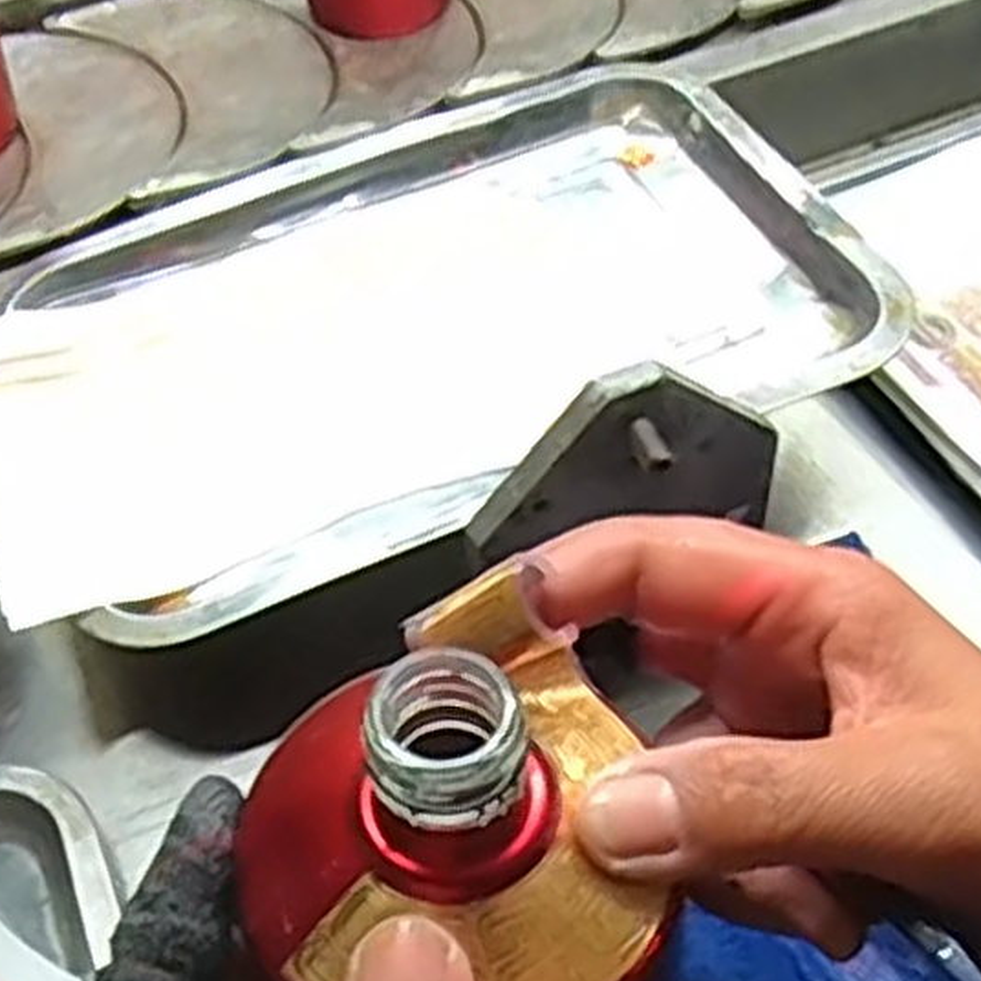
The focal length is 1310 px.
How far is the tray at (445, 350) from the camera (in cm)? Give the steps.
Edge pixels: (0, 574), (860, 234)
True size ≈ 35.1 cm
Apparent size = √((860 − 0)² + (574 − 234)²) = 925 px
Depth = focal length × true size / apparent size = 1310 × 35.1 / 925 = 49.7 cm
